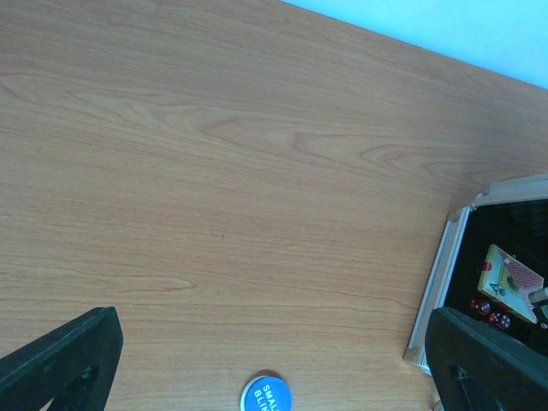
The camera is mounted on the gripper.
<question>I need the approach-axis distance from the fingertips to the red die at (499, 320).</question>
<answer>24.6 cm</answer>
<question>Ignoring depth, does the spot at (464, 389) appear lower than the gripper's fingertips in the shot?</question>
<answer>yes</answer>
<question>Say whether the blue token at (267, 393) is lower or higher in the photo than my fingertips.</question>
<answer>lower</answer>
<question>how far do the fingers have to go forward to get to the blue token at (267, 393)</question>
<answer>14.3 cm</answer>
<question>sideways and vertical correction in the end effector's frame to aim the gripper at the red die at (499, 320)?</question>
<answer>right by 28.3 cm, then down by 23.1 cm</answer>
